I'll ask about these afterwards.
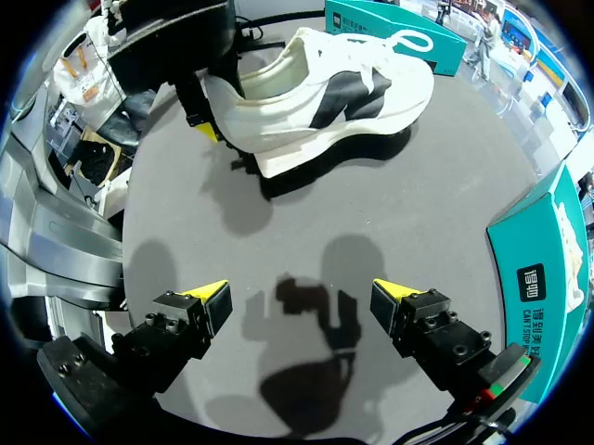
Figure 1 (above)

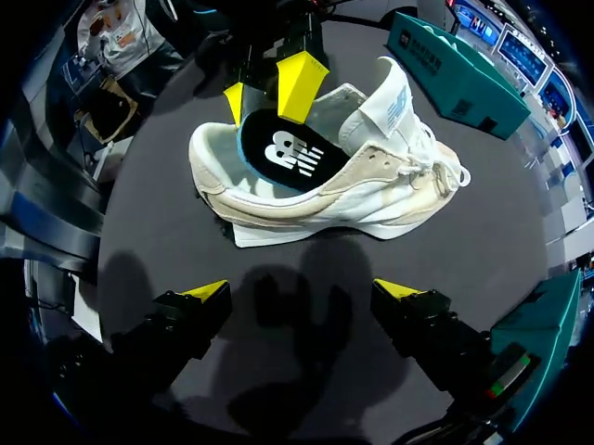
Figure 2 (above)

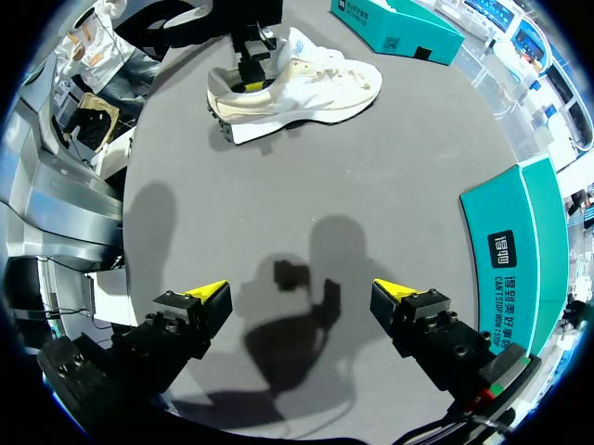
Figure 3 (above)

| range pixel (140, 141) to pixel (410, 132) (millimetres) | 548 |
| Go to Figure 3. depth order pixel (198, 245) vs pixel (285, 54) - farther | pixel (198, 245) |
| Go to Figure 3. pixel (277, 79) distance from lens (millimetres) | 203 |
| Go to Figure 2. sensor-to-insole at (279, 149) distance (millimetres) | 121 |
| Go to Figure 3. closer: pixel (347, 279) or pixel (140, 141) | pixel (347, 279) |
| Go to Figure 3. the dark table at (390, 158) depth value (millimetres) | 279 |
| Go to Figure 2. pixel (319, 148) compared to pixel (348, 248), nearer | pixel (319, 148) |
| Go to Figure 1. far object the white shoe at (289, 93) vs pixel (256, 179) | pixel (256, 179) |
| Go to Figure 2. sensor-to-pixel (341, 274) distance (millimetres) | 190 |
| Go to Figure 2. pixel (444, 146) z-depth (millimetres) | 178 |
